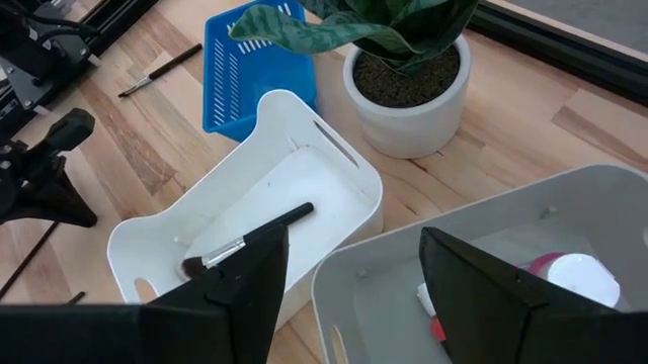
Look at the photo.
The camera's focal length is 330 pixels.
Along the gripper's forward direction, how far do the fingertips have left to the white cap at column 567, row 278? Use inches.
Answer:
approx. 1.1 inches
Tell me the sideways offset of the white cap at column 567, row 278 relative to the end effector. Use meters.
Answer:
right: 0.100 meters
